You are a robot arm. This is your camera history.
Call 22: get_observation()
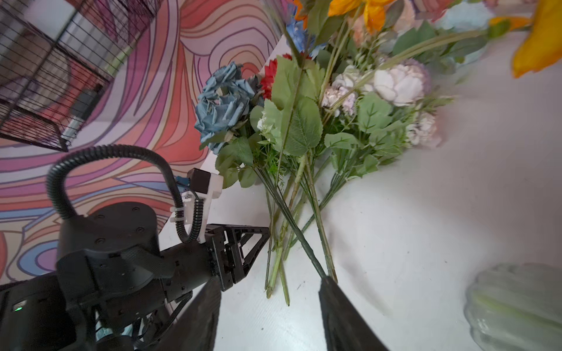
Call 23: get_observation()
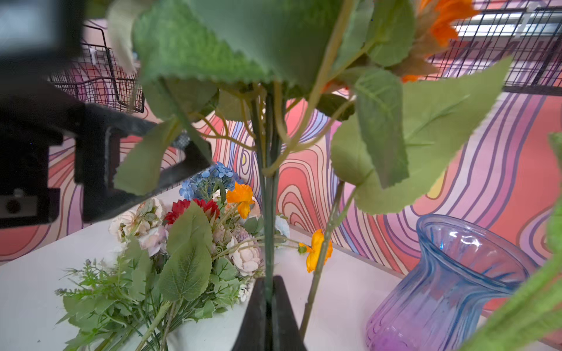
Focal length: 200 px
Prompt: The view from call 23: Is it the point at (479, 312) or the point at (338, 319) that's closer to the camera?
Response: point at (479, 312)

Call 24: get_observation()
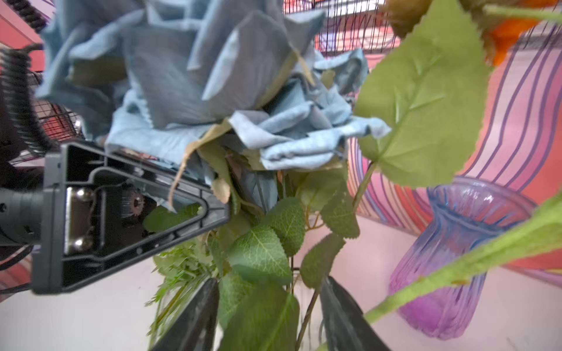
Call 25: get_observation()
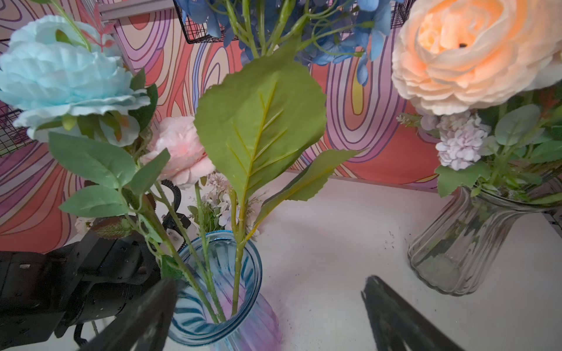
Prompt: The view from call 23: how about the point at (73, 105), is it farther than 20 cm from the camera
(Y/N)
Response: N

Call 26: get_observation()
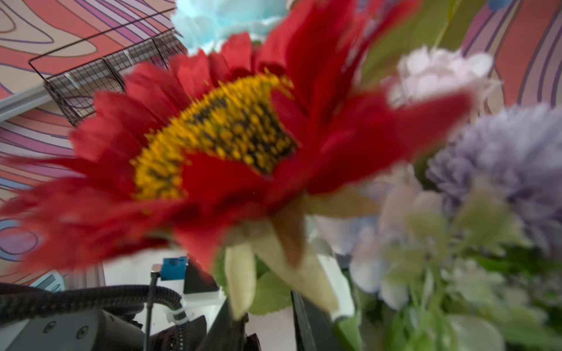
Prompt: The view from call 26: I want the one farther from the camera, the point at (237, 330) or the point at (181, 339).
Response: point at (181, 339)

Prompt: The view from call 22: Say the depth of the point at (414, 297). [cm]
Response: 23.2

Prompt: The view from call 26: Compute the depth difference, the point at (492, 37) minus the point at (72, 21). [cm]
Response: -10.2

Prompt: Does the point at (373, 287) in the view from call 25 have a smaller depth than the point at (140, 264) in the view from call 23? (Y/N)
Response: Y

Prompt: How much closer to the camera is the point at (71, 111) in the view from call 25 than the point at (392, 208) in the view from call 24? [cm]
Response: 40.2

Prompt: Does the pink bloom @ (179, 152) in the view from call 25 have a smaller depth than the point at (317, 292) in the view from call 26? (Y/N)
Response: N

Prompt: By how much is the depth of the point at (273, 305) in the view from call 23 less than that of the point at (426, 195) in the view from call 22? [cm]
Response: 18.8

